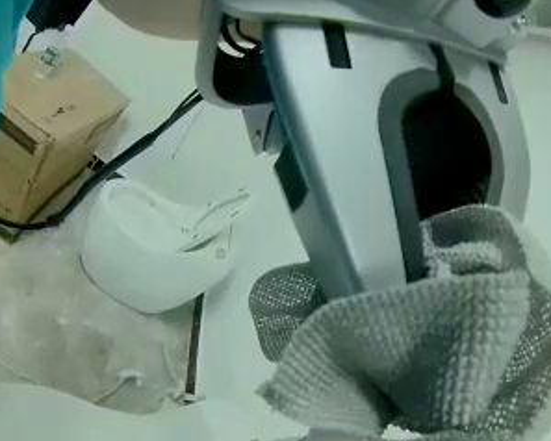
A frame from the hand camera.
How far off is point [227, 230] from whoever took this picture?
1185 mm
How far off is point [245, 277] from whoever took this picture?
1290 mm
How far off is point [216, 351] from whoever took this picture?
1151 mm
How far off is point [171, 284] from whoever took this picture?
1212 mm
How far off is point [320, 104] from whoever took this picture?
79 mm
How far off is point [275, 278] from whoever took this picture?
123 mm
